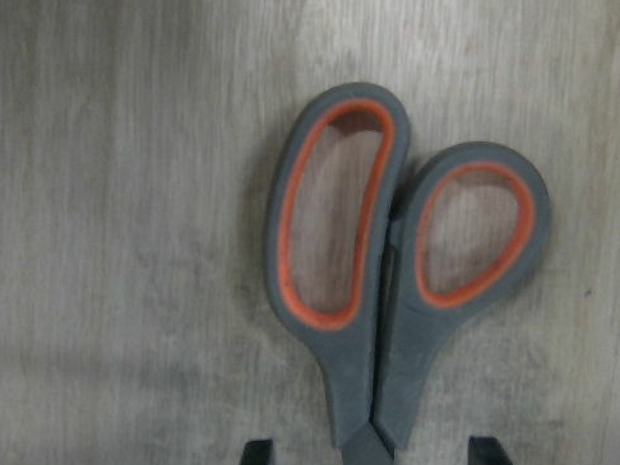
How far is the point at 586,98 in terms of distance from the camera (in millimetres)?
166

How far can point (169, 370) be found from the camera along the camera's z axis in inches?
7.09

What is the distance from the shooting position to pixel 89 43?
169mm

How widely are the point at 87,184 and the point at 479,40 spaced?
118 mm

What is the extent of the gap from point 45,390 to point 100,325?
0.090 ft

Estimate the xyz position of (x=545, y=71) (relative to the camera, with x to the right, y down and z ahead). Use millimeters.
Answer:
(66, -45, 165)

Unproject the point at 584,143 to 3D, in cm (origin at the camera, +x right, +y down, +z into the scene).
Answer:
(7.8, -2.5, 16.8)

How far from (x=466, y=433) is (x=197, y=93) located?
13.0 centimetres

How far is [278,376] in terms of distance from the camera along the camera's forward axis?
0.18 meters

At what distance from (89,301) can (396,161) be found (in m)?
0.10

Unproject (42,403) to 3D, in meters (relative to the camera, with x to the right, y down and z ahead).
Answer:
(-0.082, 0.053, 0.182)

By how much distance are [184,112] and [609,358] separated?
146mm

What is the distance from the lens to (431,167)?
0.16 meters

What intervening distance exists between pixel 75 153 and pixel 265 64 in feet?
0.20

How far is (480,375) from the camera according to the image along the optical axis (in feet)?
0.58

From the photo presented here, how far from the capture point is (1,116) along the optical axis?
17.2 cm

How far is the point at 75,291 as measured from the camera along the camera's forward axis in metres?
0.18

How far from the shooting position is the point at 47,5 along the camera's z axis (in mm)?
168
